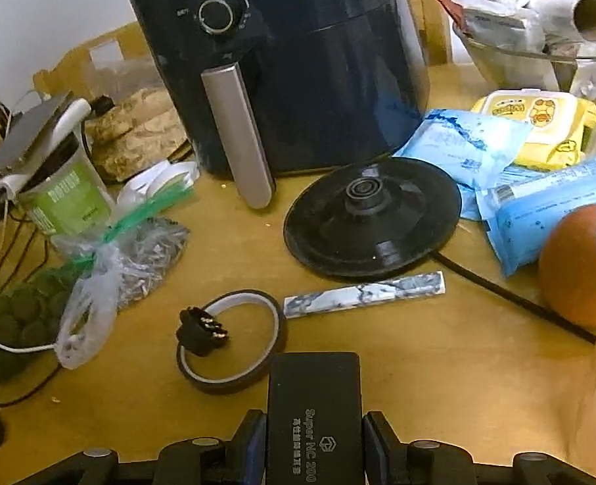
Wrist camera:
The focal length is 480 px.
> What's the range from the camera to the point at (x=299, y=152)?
Roughly 47.3 cm from the viewpoint.
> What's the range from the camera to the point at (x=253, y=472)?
Roughly 10.2 cm from the viewpoint.
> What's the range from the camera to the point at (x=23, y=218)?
Roughly 69.3 cm from the viewpoint.
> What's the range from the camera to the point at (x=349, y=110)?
Roughly 44.2 cm from the viewpoint.
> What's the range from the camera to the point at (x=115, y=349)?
Roughly 40.2 cm from the viewpoint.
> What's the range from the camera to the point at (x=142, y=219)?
Roughly 48.6 cm from the viewpoint.
